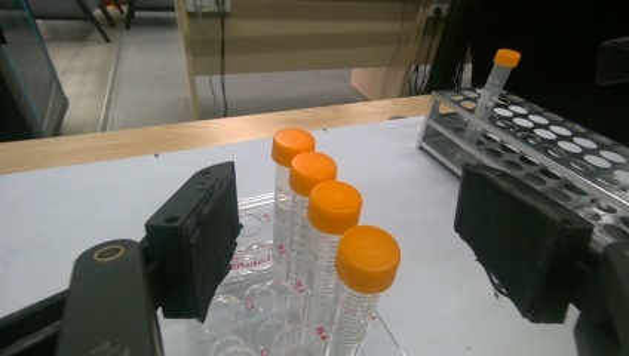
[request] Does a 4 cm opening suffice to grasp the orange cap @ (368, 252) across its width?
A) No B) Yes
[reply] B
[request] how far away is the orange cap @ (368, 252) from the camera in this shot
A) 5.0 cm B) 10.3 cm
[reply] B
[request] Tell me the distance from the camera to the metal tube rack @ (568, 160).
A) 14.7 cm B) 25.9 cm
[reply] B
